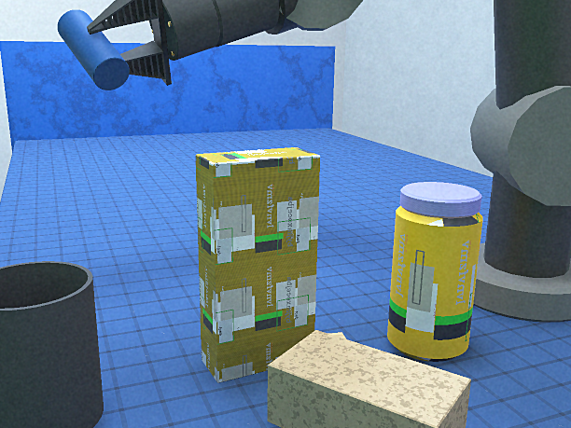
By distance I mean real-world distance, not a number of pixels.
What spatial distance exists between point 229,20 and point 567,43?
316 mm

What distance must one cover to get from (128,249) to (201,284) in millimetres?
309

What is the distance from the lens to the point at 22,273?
413 mm

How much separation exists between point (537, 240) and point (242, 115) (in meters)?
1.272

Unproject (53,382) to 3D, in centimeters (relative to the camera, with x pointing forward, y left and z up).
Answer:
(36.3, 14.3, -10.4)

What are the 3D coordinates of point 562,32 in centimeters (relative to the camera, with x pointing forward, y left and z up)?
(50.9, -24.1, 15.8)

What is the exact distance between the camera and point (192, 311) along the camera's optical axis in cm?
56.8

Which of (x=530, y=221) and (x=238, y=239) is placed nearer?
(x=238, y=239)

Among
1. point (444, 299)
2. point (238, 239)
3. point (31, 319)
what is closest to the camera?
point (31, 319)

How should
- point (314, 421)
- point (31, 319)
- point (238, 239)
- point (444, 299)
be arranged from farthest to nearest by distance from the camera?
point (444, 299) → point (238, 239) → point (314, 421) → point (31, 319)

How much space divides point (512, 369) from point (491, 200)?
0.193 m

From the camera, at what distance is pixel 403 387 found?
0.366 metres

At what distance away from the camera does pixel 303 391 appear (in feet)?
1.241

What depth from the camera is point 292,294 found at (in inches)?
18.04

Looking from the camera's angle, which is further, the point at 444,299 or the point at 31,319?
the point at 444,299

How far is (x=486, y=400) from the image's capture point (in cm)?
43.2

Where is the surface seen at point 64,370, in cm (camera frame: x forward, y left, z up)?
(36.6, 13.8, -9.8)

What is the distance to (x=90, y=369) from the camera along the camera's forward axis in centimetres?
38.7

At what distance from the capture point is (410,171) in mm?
1227

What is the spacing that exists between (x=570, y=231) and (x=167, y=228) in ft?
1.673

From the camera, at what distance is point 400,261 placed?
475 mm

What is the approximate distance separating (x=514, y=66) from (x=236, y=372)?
0.366m
